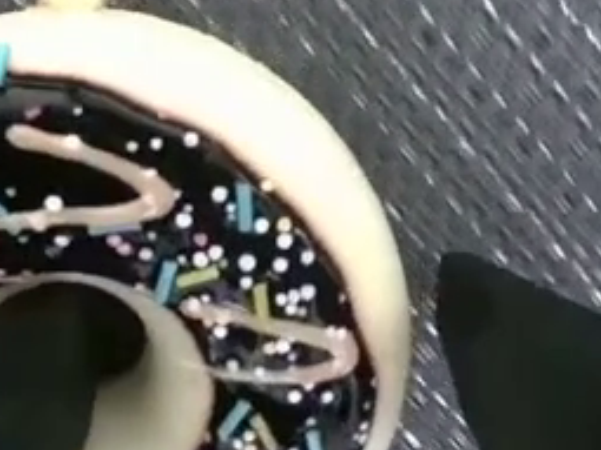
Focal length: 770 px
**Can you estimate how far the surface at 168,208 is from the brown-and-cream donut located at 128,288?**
1 centimeter

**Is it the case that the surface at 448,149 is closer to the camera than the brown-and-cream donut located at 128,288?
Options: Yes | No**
No

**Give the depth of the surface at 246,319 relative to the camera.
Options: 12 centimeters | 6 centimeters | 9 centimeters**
9 centimeters

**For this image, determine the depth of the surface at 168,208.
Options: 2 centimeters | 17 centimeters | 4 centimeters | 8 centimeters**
8 centimeters

